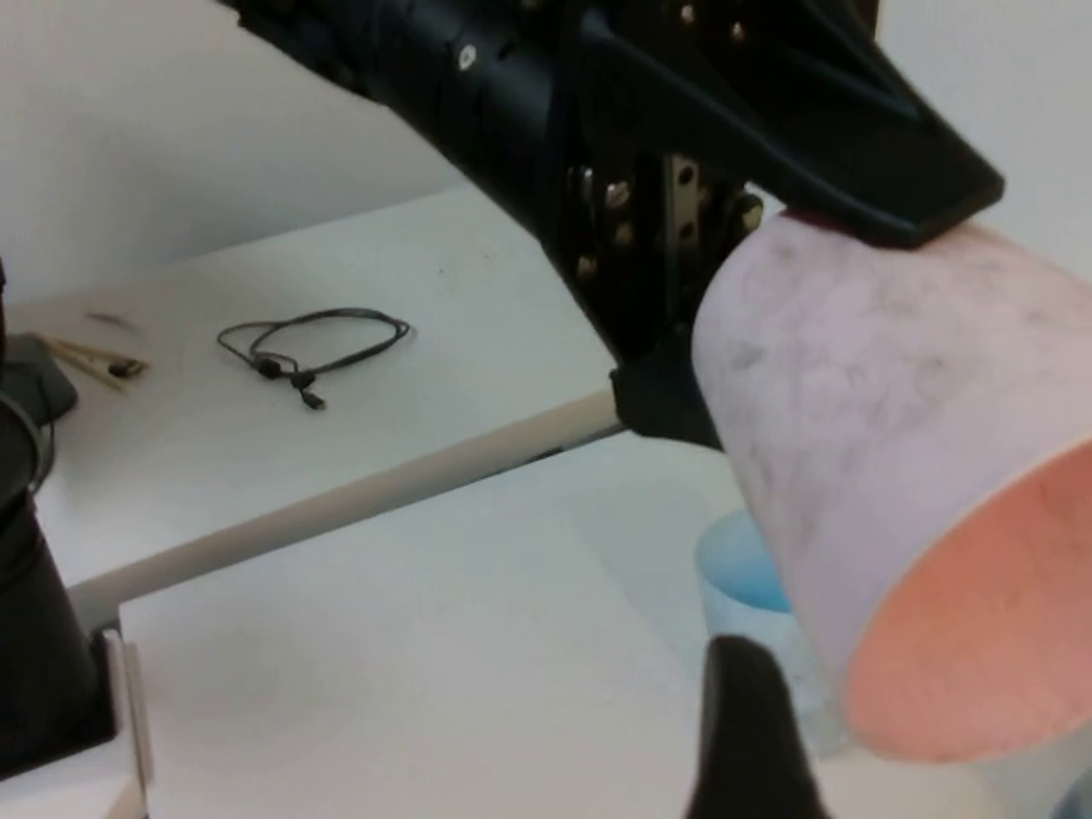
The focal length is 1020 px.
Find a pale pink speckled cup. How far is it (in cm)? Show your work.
Position in the image: (900, 396)
Edge pixels: (892, 251), (892, 755)
Apparent size = 755 - 251 = 504 px
True size: about 8.5 cm
Depth = focal length * true size / apparent size = 1020 * 8.5 / 504 = 17.2 cm
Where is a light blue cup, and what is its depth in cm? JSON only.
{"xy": [744, 601], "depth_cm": 43.1}
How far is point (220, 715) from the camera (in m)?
0.522
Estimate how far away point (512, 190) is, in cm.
24.4
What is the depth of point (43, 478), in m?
0.784
